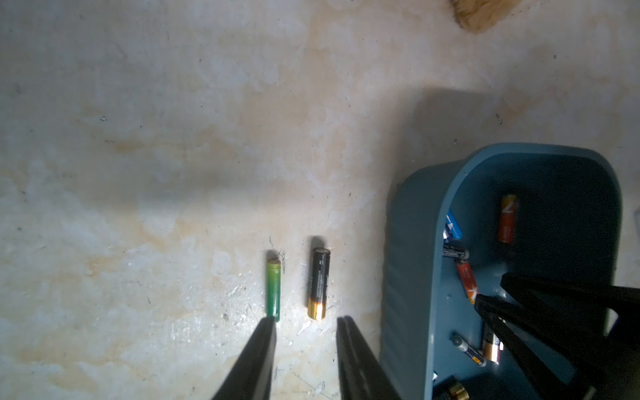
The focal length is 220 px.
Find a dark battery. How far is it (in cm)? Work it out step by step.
Pixel: (316, 307)
Endpoints: (316, 319), (321, 248)
Apparent size = √((321 − 316)² + (319 − 248)²) = 71 px
Actual size ≈ 5.1 cm
Distance = focal length × actual size / apparent size = 220 × 5.1 / 71 = 15.8 cm
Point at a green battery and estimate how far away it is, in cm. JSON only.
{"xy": [274, 263], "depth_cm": 16.1}
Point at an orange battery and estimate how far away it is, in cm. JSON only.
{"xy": [510, 200], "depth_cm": 20.9}
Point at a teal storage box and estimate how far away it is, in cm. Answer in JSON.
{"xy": [563, 184], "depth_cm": 18.5}
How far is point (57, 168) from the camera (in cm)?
13.3
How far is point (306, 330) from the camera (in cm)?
18.0
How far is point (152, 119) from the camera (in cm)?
14.2
